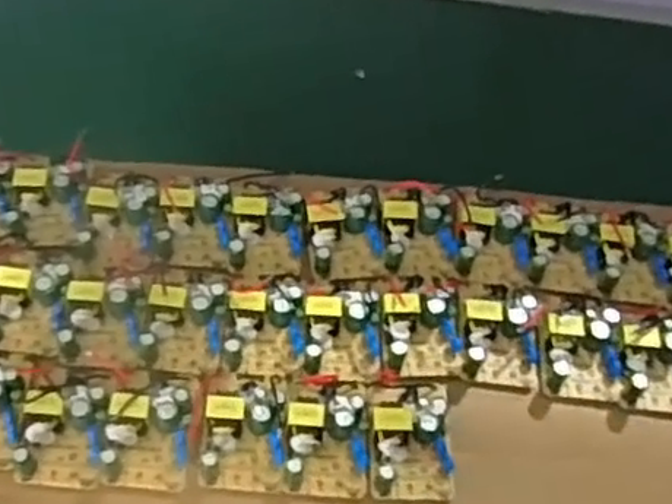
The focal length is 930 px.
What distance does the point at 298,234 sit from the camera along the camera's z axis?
0.450 meters

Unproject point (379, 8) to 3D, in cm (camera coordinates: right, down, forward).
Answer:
(3.9, -22.5, 86.0)

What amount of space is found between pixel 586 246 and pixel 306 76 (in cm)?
48.2

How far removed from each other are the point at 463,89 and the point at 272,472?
0.548m

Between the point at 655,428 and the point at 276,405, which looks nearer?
the point at 276,405

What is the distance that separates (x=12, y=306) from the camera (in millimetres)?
415

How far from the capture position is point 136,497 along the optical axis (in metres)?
0.383

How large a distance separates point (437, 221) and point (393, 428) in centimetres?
11.7

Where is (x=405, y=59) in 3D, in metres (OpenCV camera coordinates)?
(0.064, -0.180, 0.870)

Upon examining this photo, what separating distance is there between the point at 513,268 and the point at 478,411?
8.0 cm

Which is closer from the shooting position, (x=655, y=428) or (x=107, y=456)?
(x=107, y=456)

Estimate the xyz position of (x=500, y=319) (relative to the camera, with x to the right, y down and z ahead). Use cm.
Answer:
(7.5, 3.1, 42.9)

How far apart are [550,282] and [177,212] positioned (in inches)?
7.20

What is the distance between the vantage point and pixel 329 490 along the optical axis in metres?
0.389

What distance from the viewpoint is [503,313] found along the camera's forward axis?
43.1 centimetres

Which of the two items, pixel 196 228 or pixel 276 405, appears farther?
pixel 196 228

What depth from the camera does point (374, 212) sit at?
45.8 centimetres

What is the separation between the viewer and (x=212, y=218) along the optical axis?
0.451m

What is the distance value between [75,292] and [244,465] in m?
0.108

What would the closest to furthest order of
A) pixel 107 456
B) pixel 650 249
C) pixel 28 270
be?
1. pixel 107 456
2. pixel 28 270
3. pixel 650 249

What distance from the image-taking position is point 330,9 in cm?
86.6

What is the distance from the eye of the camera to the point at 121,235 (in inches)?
17.48

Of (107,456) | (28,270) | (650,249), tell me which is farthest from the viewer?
(650,249)
